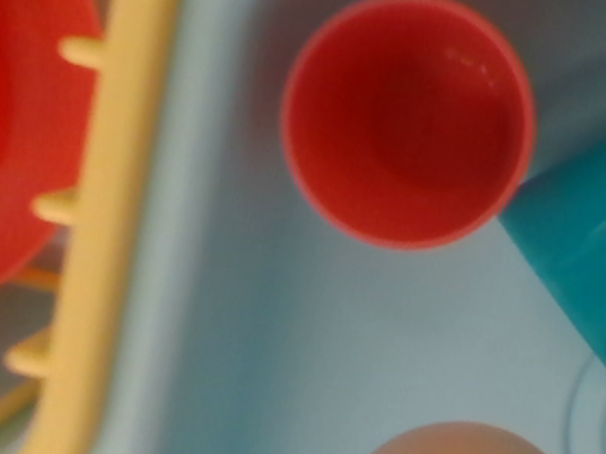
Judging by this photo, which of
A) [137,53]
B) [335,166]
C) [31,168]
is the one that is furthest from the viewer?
[31,168]

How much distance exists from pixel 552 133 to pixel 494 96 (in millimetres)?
14

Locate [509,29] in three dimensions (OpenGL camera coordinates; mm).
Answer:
(41, 40, -262)

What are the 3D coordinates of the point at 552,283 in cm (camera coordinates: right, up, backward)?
(4.6, -1.0, -24.1)

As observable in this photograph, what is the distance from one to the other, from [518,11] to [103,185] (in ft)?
0.31

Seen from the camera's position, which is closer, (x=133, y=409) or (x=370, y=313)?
(x=133, y=409)

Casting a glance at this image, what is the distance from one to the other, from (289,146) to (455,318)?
72mm

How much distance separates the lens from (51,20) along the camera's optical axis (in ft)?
0.85

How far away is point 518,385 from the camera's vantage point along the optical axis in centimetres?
27.1

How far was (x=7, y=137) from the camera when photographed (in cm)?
26.6

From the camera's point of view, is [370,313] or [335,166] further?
[370,313]

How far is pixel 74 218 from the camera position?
0.21 metres

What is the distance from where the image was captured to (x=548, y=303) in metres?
0.27

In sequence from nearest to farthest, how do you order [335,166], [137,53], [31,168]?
[137,53], [335,166], [31,168]

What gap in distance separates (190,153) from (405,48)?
0.06m

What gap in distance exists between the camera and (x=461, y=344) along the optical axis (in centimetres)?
27.2

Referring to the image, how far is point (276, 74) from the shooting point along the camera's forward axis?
23.1 cm

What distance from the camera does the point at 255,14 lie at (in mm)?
215

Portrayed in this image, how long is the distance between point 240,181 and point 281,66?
0.02 meters

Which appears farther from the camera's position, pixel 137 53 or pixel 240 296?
pixel 240 296

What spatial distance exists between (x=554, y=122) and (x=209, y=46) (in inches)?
3.25

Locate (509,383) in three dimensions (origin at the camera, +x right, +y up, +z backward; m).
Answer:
(0.043, -0.032, -0.272)

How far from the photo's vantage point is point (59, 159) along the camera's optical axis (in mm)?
263
